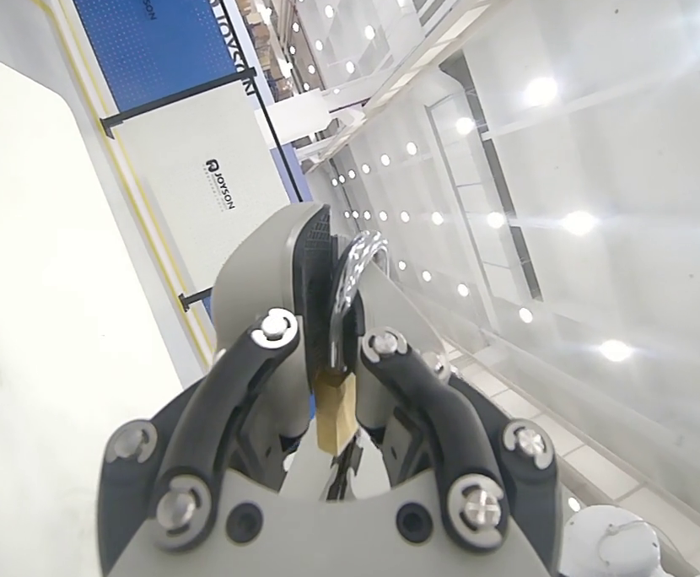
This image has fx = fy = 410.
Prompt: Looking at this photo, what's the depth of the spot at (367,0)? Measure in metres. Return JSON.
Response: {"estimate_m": 8.41}

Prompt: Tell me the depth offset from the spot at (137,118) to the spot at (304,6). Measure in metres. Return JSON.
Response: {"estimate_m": 6.20}

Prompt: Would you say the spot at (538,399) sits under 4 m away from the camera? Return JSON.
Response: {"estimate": false}

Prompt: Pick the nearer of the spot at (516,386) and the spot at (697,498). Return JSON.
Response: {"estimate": "spot at (697,498)"}

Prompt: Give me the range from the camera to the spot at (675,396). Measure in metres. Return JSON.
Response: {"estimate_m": 6.78}

